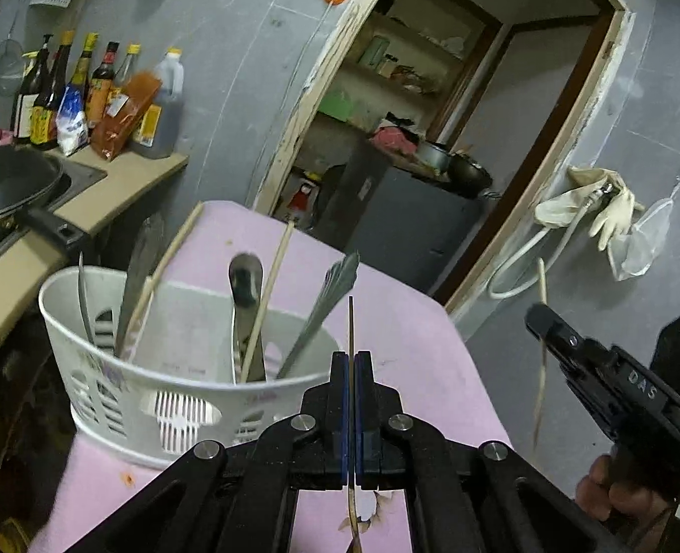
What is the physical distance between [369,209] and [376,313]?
76.7 centimetres

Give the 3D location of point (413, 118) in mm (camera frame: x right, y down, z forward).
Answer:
(492, -1072, 1856)

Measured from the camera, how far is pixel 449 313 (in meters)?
1.037

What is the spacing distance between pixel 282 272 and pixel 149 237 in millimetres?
280

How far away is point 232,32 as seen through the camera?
50.6 centimetres

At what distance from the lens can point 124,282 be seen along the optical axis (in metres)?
0.160

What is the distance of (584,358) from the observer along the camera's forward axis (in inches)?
5.41

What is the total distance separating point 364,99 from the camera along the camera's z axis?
1777mm

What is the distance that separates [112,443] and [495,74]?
2152 mm

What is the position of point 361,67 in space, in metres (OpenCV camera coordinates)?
(0.129, -1.303, 1.605)

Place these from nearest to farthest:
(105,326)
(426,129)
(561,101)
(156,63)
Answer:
1. (105,326)
2. (156,63)
3. (561,101)
4. (426,129)

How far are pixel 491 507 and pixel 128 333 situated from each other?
0.711 feet

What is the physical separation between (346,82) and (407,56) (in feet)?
1.471

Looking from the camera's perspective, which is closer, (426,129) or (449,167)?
(449,167)

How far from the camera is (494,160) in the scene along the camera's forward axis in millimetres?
1248

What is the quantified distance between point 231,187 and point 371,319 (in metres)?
0.513

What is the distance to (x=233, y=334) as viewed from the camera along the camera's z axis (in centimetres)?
19.6

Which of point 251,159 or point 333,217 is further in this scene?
point 333,217

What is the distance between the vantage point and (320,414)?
8.6cm

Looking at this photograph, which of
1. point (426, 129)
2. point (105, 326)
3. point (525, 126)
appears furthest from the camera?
point (426, 129)

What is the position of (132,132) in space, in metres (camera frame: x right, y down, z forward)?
(-0.468, -0.325, 0.524)

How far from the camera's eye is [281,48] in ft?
1.798

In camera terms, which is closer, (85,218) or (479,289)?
(85,218)
